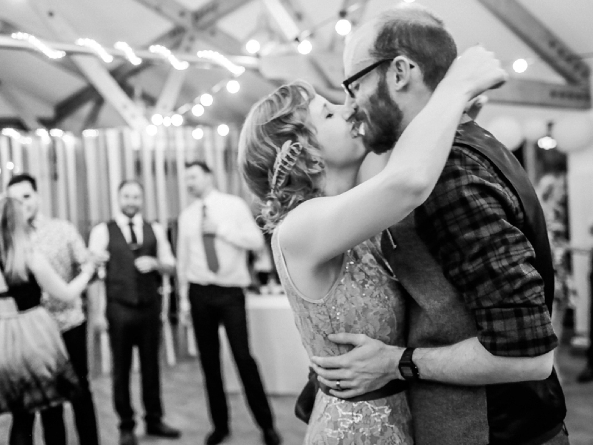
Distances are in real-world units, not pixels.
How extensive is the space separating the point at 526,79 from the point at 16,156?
195 inches

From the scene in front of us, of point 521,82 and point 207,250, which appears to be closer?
point 207,250

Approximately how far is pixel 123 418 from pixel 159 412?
246 millimetres

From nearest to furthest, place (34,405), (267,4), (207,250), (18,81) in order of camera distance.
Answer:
(34,405), (207,250), (267,4), (18,81)

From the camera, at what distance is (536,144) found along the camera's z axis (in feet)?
22.1

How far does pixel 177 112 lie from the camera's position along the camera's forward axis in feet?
24.9

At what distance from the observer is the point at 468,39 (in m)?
5.88

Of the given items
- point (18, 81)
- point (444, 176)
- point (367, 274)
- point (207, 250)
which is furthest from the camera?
point (18, 81)

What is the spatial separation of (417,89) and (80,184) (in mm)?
5479

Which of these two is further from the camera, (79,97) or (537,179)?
(79,97)

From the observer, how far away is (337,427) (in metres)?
1.18

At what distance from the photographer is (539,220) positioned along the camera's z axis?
95 cm

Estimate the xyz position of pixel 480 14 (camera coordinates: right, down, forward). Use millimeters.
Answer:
(1741, -1969, 5560)

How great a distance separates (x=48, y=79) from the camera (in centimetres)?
858

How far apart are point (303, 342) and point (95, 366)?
495 centimetres

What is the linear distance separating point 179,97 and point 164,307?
4.08 metres

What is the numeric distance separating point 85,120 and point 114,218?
592 centimetres

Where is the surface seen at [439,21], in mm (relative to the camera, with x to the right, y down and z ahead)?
(240, -337, 988)

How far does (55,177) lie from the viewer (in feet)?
19.4

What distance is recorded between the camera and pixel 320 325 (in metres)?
1.17

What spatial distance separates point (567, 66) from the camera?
5.81 meters

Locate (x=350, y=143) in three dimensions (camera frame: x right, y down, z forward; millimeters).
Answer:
(114, -165, 1231)

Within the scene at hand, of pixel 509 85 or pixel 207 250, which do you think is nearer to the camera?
pixel 207 250
